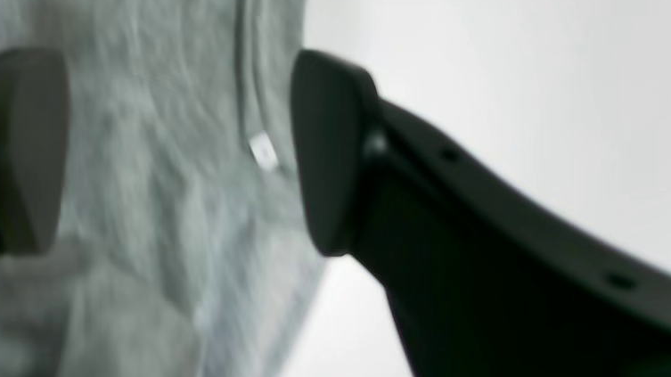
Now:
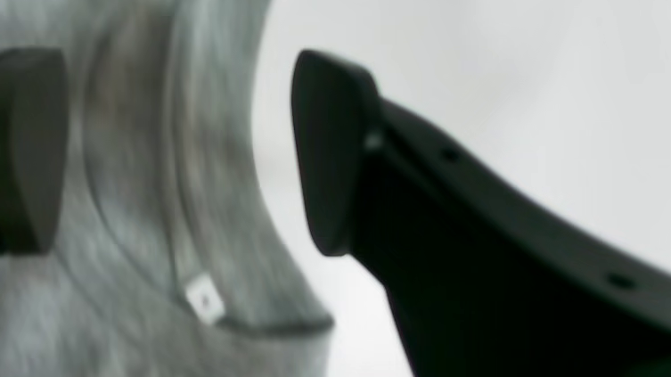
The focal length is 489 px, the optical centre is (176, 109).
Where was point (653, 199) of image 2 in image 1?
[416, 97]
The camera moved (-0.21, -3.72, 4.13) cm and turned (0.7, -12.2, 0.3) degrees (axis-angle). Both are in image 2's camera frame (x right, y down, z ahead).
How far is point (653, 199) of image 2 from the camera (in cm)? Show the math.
Match in image 1: (416, 97)
Lens distortion: too large to triangulate
Depth ≈ 17.6 cm
